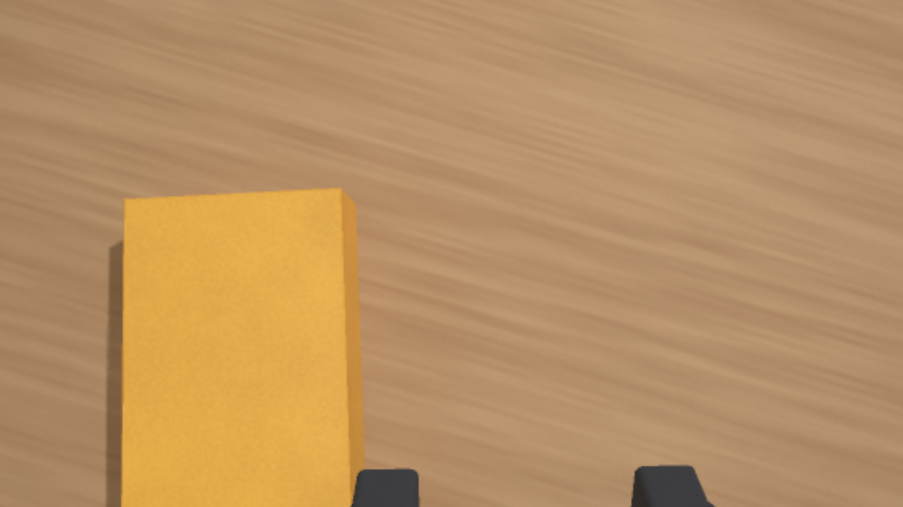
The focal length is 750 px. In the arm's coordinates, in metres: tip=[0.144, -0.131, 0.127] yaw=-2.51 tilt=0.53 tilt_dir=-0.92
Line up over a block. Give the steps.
Block: at (234, 393)
Where the gripper would land: (505, 435)
Gap right in the image: about -0.055 m
Gap up in the image: about 0.012 m
Image right, in the arm's axes = (cos(yaw), sin(yaw)) = (cos(-2.51), sin(-2.51)) = (-0.807, -0.590)
Image up, in the arm's axes = (-sin(yaw), cos(yaw)) = (0.590, -0.807)
Move = gap right * image right + gap up * image up = -0.055 * (-0.807, -0.590) + 0.012 * (0.590, -0.807) = (0.051, 0.023) m
Goal = tip + move = (0.144, -0.131) + (0.051, 0.023) = (0.195, -0.108) m
Length of the move = sqrt(0.051^2 + 0.023^2) = 0.056 m
Already lined up (within 0.02 m)? 0.056 >= 0.02, so no
